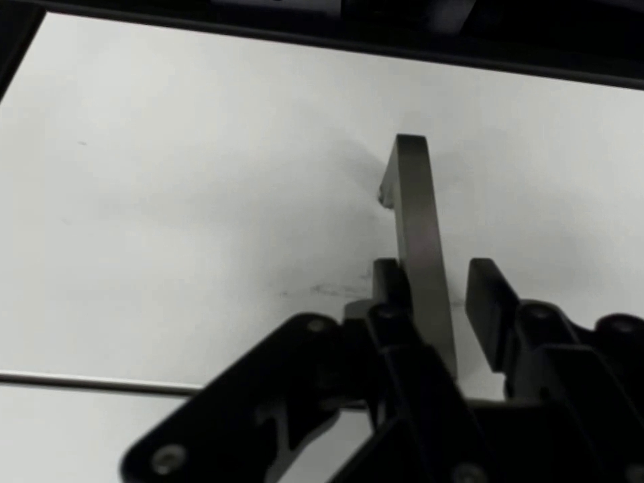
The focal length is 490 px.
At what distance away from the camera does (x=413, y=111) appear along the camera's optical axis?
23.4 cm

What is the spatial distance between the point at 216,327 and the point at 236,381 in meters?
0.080

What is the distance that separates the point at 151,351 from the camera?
0.562ft

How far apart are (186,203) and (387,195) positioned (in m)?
0.081

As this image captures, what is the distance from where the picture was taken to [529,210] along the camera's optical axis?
0.210m

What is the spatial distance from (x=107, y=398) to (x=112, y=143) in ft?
0.352

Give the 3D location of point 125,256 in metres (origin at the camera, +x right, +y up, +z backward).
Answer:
(-0.073, -0.006, -0.189)

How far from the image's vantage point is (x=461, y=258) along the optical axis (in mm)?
197

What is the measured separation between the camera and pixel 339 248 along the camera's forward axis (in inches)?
7.69

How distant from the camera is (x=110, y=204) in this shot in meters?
0.199

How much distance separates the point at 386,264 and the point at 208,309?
6.7 cm

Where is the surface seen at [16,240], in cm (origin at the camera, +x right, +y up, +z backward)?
(-11.3, 0.0, -18.9)

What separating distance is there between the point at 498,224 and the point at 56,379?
17.5 cm

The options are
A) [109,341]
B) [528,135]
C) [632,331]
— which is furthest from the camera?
[528,135]

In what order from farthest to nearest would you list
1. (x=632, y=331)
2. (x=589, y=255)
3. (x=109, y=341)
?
(x=589, y=255), (x=109, y=341), (x=632, y=331)

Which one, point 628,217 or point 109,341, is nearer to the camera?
point 109,341

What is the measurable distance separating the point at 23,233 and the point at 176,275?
60 mm

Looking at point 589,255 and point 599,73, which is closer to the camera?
point 589,255

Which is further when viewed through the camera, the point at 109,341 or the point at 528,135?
the point at 528,135

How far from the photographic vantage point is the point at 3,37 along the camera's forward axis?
0.770 ft

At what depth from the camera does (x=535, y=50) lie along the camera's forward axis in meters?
0.255

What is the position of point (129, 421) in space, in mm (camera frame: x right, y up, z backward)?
(-61, -57, -160)

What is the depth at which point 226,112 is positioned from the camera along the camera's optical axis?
22.7 cm
